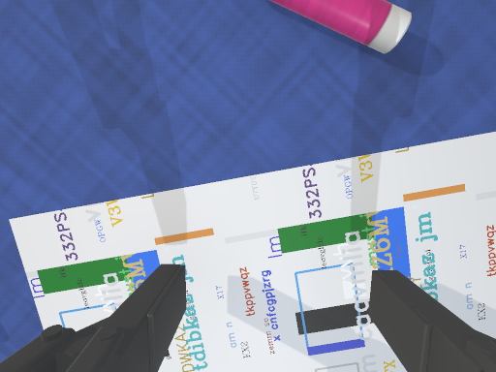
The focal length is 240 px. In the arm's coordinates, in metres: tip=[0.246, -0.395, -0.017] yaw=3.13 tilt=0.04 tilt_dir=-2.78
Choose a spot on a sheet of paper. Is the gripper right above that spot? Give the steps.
Sheet of paper: at (282, 257)
Spot straight below the gripper: (272, 268)
Error right in the picture ≈ 0.005 m
Error up in the picture ≈ 0.006 m
Picture right, in the arm's axes = (cos(yaw), sin(yaw)) = (cos(3.13), sin(3.13)) = (-1.000, 0.012)
Picture up, in the arm's axes = (-sin(yaw), cos(yaw)) = (-0.012, -1.000)
Move = error right * picture right + error up * picture up = 0.005 * (-1.000, 0.012) + 0.006 * (-0.012, -1.000) = (-0.005, -0.006) m
Goal = tip + move = (0.246, -0.395) + (-0.005, -0.006) = (0.241, -0.401) m
Length of the move = sqrt((-0.005)^2 + (-0.006)^2) = 0.008 m
Lined up (within 0.02 m)? 0.008 < 0.02, so yes
